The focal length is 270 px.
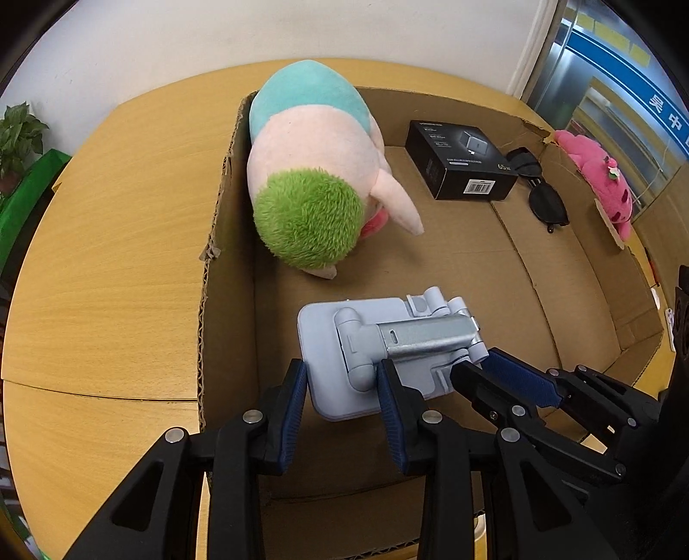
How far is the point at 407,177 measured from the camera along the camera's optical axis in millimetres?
255

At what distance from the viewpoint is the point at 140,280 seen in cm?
18.7

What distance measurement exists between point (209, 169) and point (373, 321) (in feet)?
0.84

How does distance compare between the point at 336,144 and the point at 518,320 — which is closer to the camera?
the point at 336,144

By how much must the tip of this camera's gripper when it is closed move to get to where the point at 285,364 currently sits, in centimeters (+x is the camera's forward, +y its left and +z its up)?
(3.5, 3.6, -0.9)

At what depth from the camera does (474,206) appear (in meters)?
0.25

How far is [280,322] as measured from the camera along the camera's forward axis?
0.18 meters

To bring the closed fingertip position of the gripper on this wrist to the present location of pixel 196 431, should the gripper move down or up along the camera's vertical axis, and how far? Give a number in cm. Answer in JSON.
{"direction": "down", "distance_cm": 5.7}

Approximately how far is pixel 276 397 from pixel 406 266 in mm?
150

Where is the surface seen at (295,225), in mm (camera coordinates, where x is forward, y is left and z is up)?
(116, 21, 33)

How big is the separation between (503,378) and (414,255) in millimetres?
121

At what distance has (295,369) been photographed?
0.11 metres

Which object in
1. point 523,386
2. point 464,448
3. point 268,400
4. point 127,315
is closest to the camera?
point 464,448

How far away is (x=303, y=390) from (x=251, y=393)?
49mm

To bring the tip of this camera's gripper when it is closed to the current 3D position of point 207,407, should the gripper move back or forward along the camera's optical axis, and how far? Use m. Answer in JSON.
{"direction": "back", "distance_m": 0.050}

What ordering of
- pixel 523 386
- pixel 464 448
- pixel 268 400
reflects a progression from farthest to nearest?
pixel 523 386
pixel 268 400
pixel 464 448

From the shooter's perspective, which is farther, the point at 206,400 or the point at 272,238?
the point at 272,238

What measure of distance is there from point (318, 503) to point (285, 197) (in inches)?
7.03

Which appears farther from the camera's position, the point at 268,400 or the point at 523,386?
the point at 523,386

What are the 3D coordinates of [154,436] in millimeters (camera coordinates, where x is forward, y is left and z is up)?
(138, 136, -101)

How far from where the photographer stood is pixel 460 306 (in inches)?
6.01

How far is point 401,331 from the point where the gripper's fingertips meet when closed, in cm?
3.6

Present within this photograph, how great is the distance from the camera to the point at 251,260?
0.590ft

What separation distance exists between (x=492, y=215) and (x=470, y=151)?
74mm

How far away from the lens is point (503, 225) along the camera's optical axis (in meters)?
0.24

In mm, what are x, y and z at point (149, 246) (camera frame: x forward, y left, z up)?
(202, 184, 49)

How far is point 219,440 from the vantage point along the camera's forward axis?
0.06m
